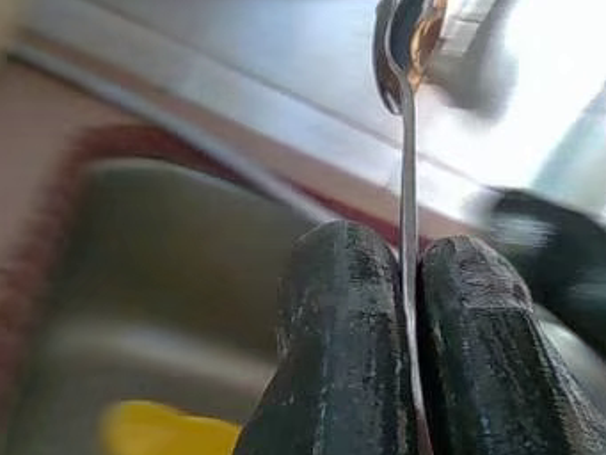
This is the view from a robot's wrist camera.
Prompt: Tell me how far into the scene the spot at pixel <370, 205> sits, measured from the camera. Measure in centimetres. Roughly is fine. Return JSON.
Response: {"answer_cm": 53}

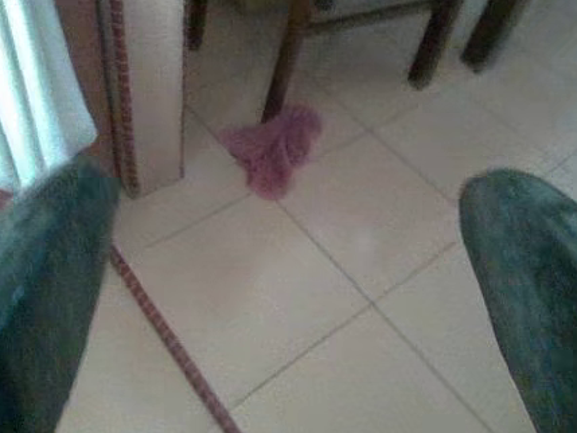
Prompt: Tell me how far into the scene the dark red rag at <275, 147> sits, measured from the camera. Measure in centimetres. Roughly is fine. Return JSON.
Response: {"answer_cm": 105}

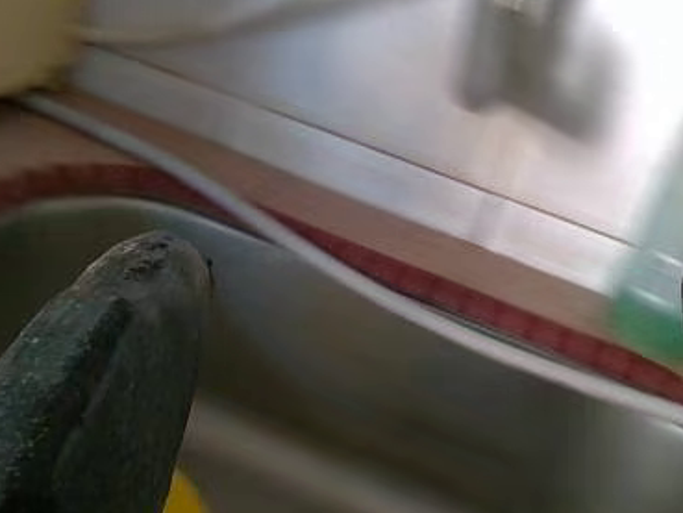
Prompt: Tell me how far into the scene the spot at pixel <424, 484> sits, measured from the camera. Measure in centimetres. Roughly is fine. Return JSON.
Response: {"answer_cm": 44}

